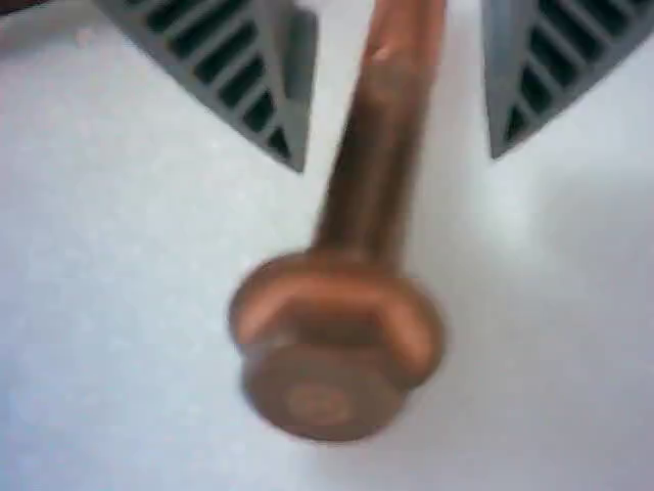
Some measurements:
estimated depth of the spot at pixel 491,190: 0.124m
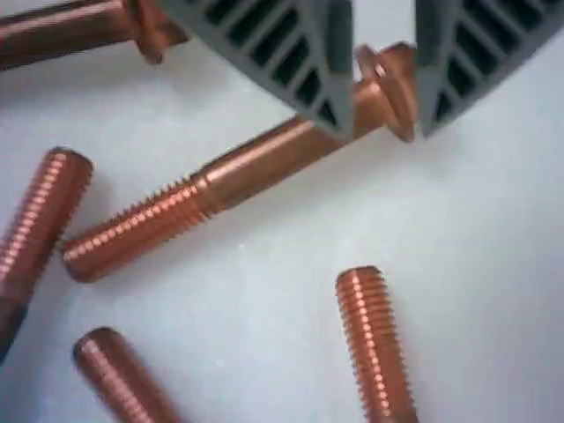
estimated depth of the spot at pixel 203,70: 0.139m
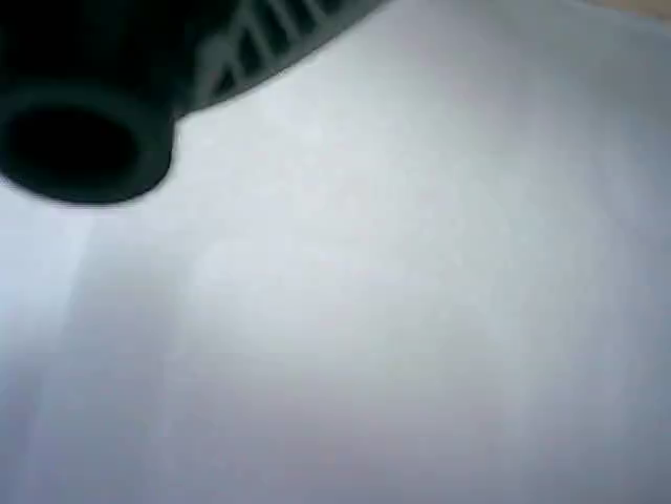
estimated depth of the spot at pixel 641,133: 0.157m
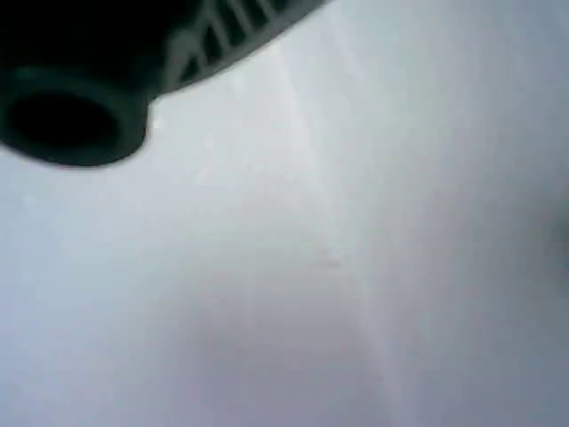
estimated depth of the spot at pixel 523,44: 0.194m
